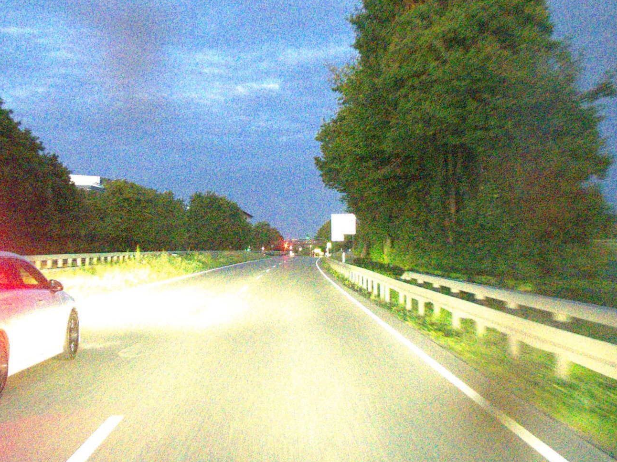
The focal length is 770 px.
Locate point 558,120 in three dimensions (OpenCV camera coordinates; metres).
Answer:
(5.61, -2.36, 17.46)

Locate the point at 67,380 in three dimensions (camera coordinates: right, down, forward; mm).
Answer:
(-2726, 1616, 8638)

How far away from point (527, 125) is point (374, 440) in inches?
554

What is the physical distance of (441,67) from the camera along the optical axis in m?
21.1

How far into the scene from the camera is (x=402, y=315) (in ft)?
58.7

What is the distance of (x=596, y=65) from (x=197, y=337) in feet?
34.1

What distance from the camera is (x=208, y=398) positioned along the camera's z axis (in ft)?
25.0

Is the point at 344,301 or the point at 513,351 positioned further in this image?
the point at 344,301

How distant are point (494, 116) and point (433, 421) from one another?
1325 cm

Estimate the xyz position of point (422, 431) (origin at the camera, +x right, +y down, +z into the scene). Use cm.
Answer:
(95, 160, 643)

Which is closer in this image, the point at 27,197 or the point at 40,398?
the point at 40,398

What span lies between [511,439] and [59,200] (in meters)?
61.2

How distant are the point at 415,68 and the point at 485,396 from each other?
47.9ft

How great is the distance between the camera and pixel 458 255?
23.7m

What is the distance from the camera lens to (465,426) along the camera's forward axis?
6.62 m

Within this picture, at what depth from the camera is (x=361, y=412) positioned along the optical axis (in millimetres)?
7125

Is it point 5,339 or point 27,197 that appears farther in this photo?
point 27,197

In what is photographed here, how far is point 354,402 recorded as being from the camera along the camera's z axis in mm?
7591

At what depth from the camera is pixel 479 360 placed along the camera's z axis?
1072cm

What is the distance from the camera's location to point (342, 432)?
6.39 m

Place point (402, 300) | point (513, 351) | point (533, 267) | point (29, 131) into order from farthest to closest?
point (29, 131) > point (402, 300) > point (533, 267) > point (513, 351)

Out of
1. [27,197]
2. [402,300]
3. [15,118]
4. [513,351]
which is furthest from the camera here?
[27,197]

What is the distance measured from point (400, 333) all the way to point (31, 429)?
8.31 meters
